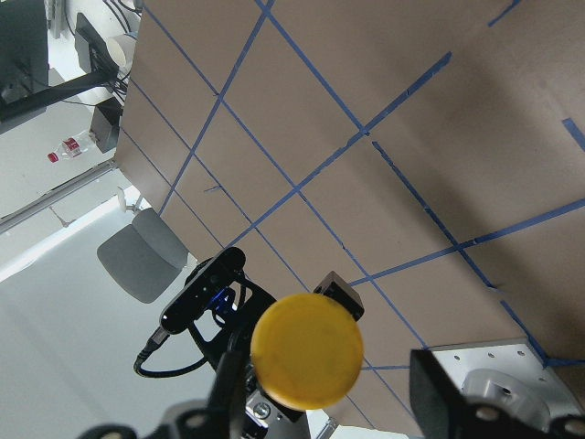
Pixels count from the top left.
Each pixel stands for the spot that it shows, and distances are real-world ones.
Between the spot at pixel (514, 240) and the spot at pixel (194, 312), how far is it?
Best guess: 0.477 m.

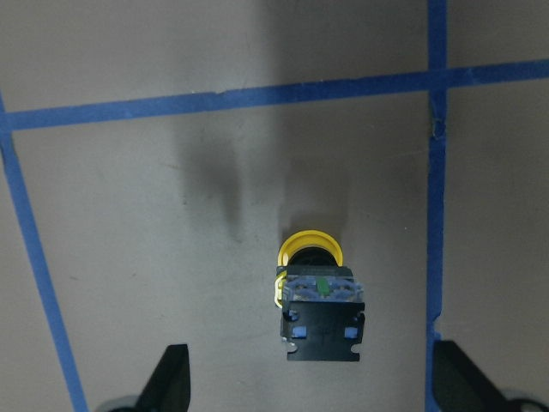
Between the spot at pixel (431, 212) and the spot at pixel (327, 231), how far is it?
Best guess: 0.062 m.

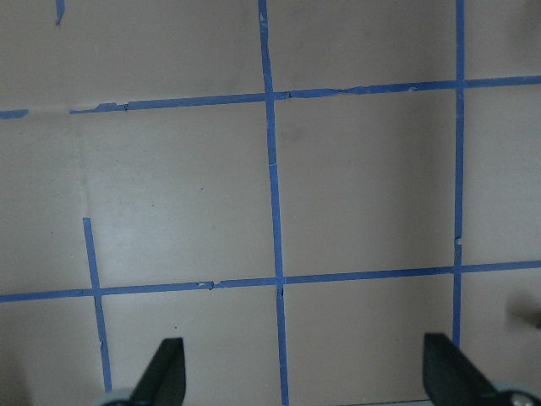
Between the spot at pixel (116, 183) and the spot at pixel (274, 179), how far is it?
Best guess: 0.203 m.

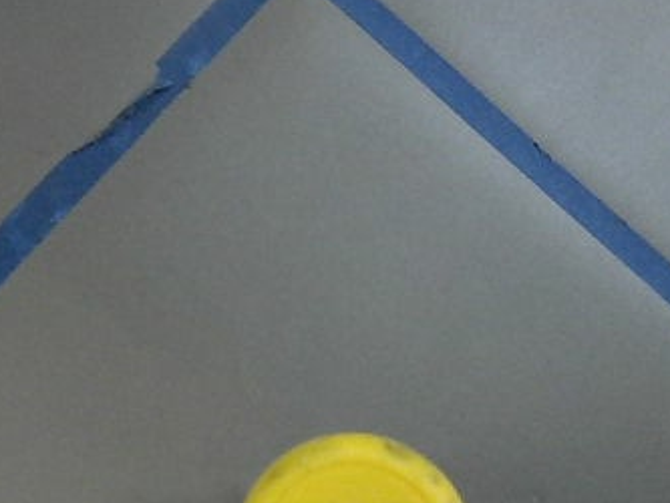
Between the spot at pixel (345, 294) and the spot at pixel (123, 170), how far is it?
Best guess: 0.064 m.

